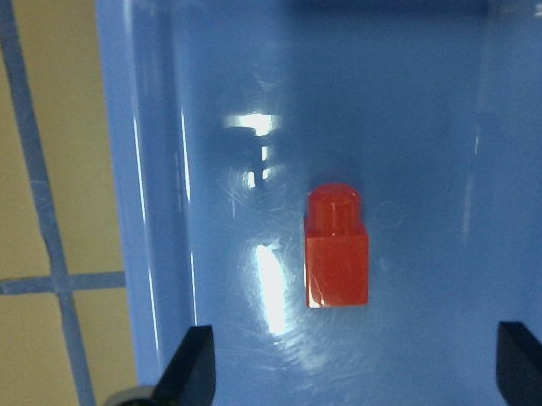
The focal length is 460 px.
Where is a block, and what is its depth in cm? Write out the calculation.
Location: (336, 248)
Opposite edges: (335, 183), (338, 306)
Size in pixels = √((338 - 335)² + (306 - 183)²) = 123 px
Actual size ≈ 6.2 cm
Depth = focal length × actual size / size in pixels = 460 × 6.2 / 123 = 23.2 cm
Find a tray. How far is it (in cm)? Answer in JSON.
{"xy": [155, 126], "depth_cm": 22.7}
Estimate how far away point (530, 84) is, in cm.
24.3
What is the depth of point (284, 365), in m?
0.282
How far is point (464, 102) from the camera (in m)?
0.244
